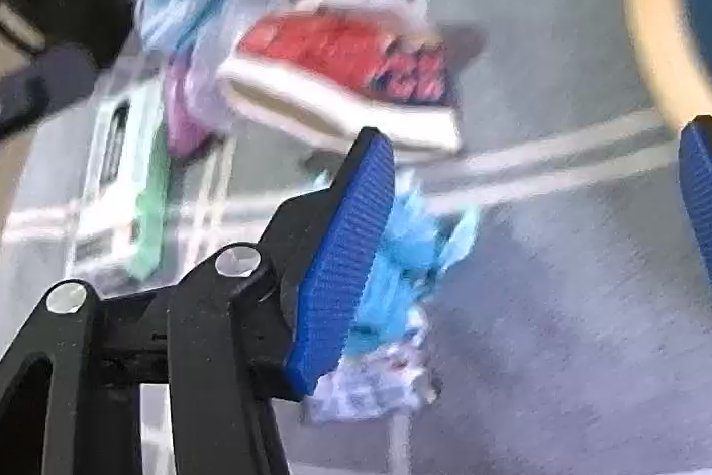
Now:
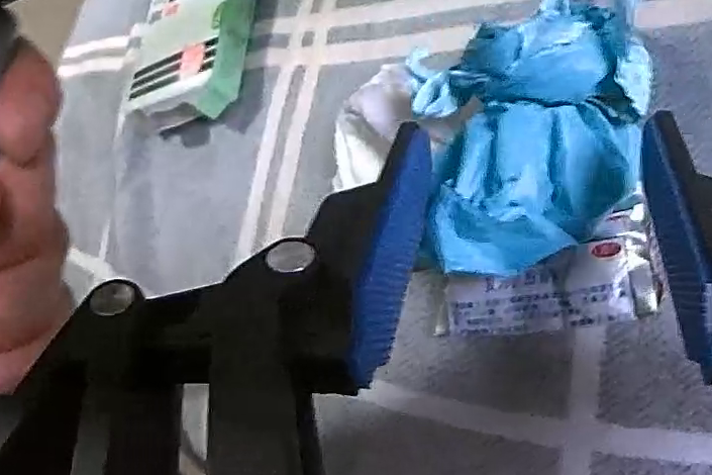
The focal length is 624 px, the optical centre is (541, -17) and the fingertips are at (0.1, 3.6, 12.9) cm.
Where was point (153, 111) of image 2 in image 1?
[94, 274]
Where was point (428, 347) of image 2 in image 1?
[298, 430]
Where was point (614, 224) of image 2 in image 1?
[402, 347]
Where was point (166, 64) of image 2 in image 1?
[102, 236]
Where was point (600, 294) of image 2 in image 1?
[399, 393]
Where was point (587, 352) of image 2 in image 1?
[398, 430]
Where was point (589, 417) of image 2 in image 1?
[405, 473]
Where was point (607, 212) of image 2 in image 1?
[398, 338]
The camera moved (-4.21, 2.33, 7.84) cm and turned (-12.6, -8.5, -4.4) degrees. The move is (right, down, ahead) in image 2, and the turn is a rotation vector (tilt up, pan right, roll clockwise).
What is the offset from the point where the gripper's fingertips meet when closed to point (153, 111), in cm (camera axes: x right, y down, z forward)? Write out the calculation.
In image 1: (94, 274)
Lens distortion: too large to triangulate
Depth ≈ 22.9 cm
Right of the camera ≈ -16.9 cm
Down from the camera ≈ 5.6 cm
Offset = (right, down, depth) - fingertips = (-16.9, 5.6, 22.9) - (0.1, 3.6, 12.9) = (-17.0, 2.0, 10.0) cm
Would closing now pinch that exact spot? no
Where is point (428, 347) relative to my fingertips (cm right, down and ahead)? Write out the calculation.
In image 1: (298, 430)
Lens distortion: too large to triangulate
Depth ≈ 14.4 cm
Right of the camera ≈ -3.0 cm
Down from the camera ≈ 9.7 cm
Offset = (right, down, depth) - fingertips = (-3.0, 9.7, 14.4) - (0.1, 3.6, 12.9) = (-3.1, 6.1, 1.5) cm
Would closing now pinch that exact spot? no
